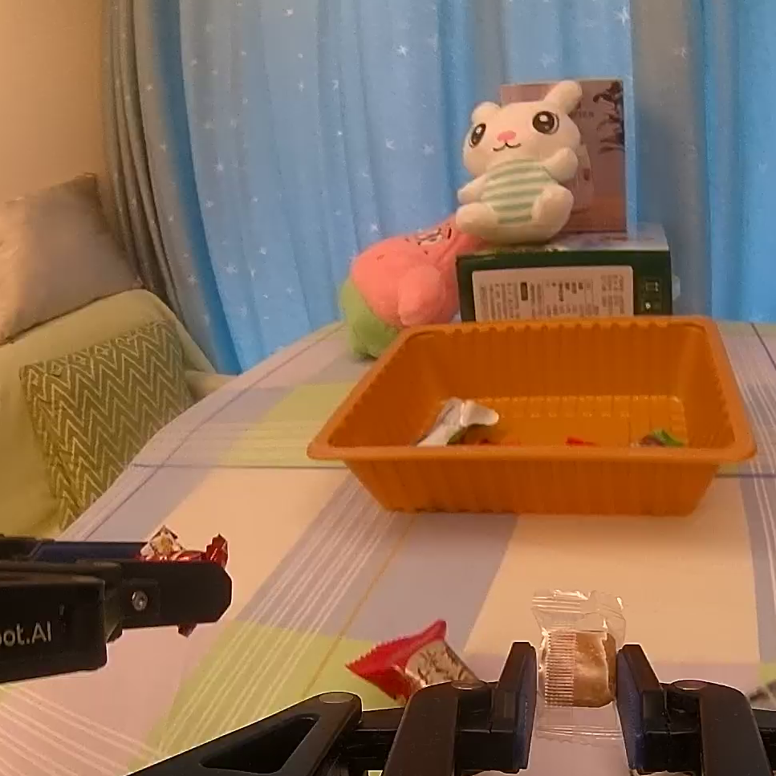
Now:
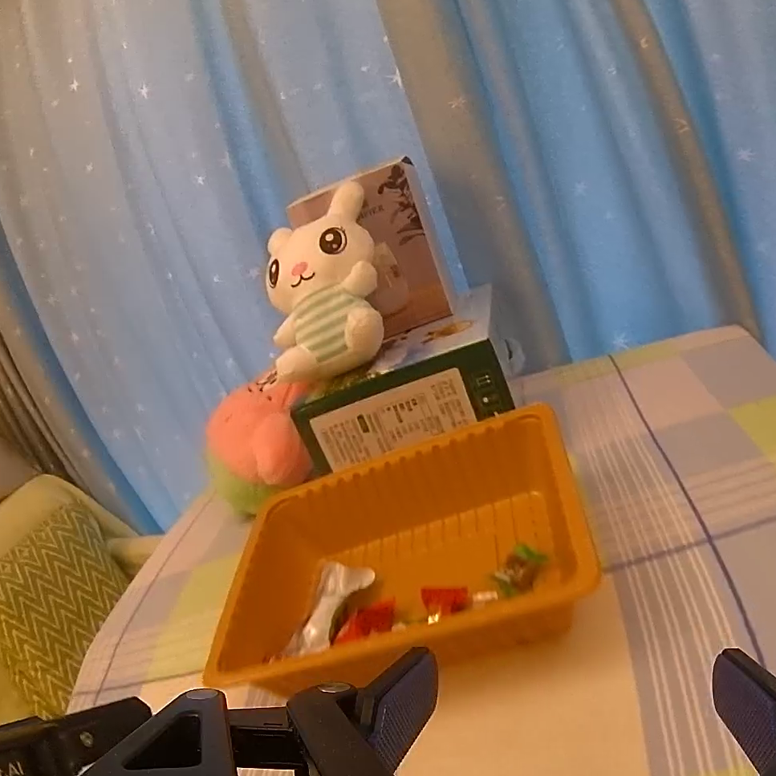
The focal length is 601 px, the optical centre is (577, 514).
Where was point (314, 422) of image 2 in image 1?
[477, 275]
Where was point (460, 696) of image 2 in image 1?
[575, 539]
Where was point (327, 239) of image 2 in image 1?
[540, 119]
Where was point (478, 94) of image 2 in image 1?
[699, 50]
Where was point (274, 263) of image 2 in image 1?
[480, 126]
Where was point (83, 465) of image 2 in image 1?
[185, 290]
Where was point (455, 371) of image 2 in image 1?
[628, 269]
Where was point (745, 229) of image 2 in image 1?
out of view
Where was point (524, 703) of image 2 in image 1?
[639, 559]
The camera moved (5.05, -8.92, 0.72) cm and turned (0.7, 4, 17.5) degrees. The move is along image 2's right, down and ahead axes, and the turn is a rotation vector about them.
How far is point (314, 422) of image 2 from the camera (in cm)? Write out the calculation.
Match in image 1: (477, 275)
Lens distortion: too large to triangulate
Estimated depth ~ 51.5 cm
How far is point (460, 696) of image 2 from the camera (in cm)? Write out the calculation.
Match in image 1: (575, 539)
Lens distortion: too large to triangulate
Estimated depth ~ 35.7 cm
